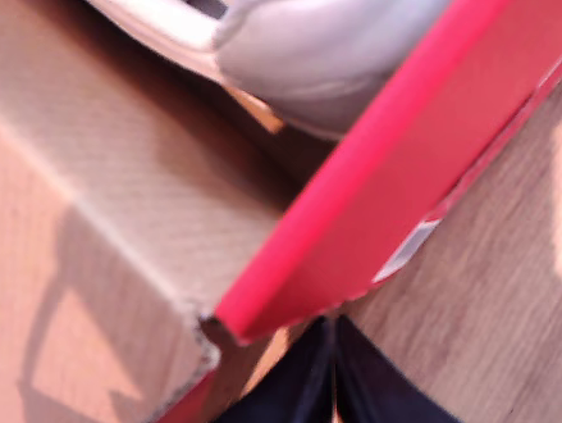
1. Depth estimate for the spot at pixel (493, 186), please.
[A] 28.0 cm
[B] 45.7 cm
[C] 17.2 cm
C
2. Please tell me whether the spot at pixel (286, 254) or the spot at pixel (434, 308) is farther from the camera.
[A] the spot at pixel (286, 254)
[B] the spot at pixel (434, 308)
B
3. How far is it from the spot at pixel (510, 155) over to the spot at pixel (286, 254)?
[A] 11.3 cm
[B] 5.9 cm
A
4. What depth would a depth sensor at the camera report for the spot at pixel (517, 330)?
[A] 6.9 cm
[B] 10.8 cm
[C] 4.4 cm
[D] 16.9 cm
D
5. Find the distance between the spot at pixel (512, 226) and the camera.
[A] 17.0 cm
[B] 10.8 cm
A
